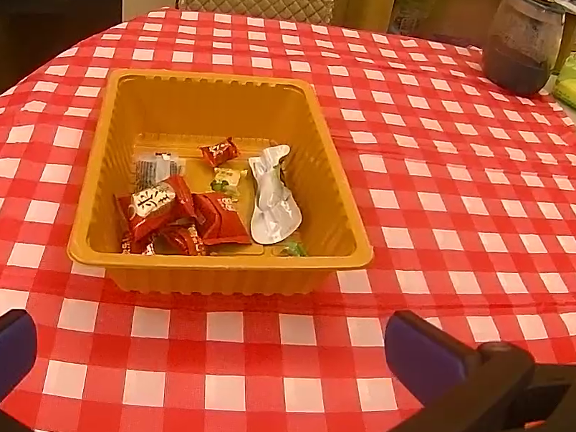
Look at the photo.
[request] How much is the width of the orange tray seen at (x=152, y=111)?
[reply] 219 mm
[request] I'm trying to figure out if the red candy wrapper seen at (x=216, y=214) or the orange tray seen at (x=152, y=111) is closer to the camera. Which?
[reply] the red candy wrapper
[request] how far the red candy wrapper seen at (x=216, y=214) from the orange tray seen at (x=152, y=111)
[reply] 173 mm
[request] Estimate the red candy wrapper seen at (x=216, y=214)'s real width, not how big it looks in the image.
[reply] 39 mm
